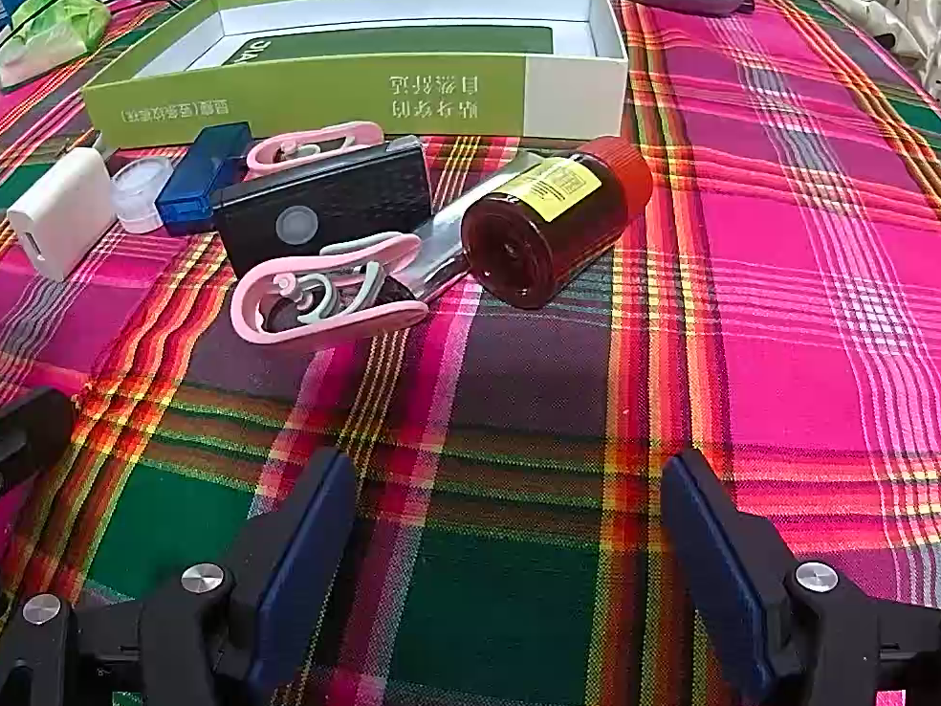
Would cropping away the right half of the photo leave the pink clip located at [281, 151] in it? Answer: yes
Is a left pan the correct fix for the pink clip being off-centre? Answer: yes
